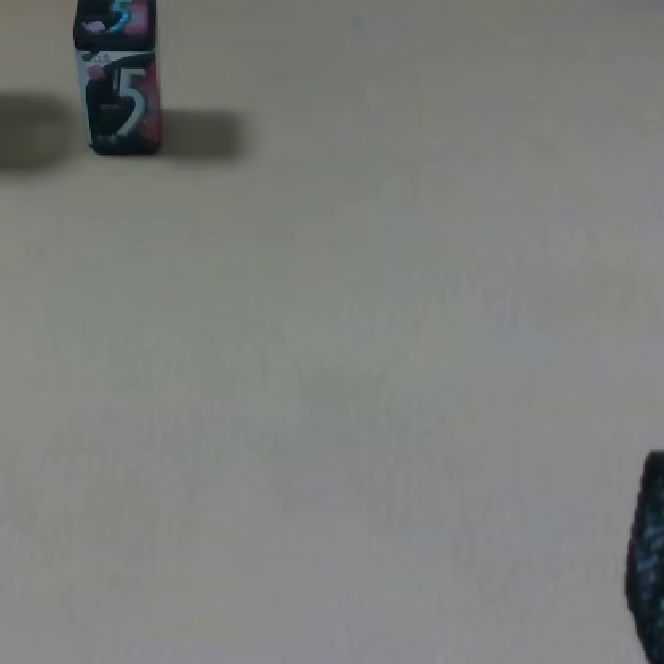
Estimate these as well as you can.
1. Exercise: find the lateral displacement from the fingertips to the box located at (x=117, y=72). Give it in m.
0.060 metres to the left
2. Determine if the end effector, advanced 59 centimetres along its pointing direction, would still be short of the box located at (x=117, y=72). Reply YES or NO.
NO
